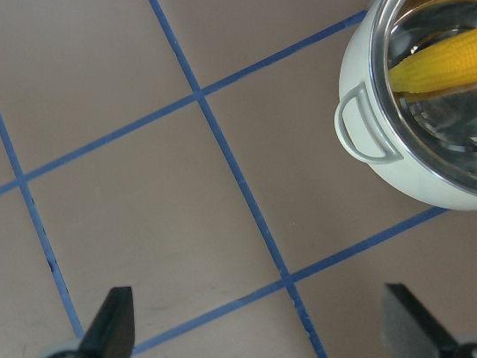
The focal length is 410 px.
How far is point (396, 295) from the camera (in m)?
0.13
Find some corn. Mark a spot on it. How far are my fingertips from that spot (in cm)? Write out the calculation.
Where the fingertips would meet: at (253, 294), depth ≈ 16.0 cm
Corn: at (465, 59), depth ≈ 37.0 cm
Forward = object depth − fingertip depth = 37.0 − 16.0 = 21.0 cm
Right of the fingertips ≈ 20.8 cm
Down from the fingertips ≈ -13.8 cm
Distance = √(forward² + right² + down²) = √(21.0² + 20.8² + (-13.8)²) = 32.6 cm
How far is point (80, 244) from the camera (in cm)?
47.7
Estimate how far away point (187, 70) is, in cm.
49.2
